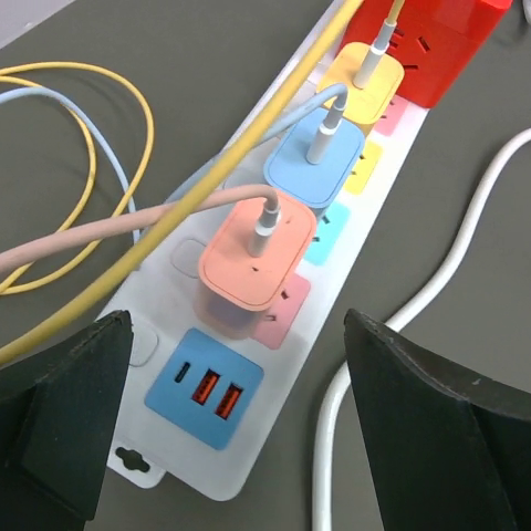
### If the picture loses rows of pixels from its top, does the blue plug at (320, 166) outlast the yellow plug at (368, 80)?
yes

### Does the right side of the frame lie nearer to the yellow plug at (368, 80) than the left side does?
yes

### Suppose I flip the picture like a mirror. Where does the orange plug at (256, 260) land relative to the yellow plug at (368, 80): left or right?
right

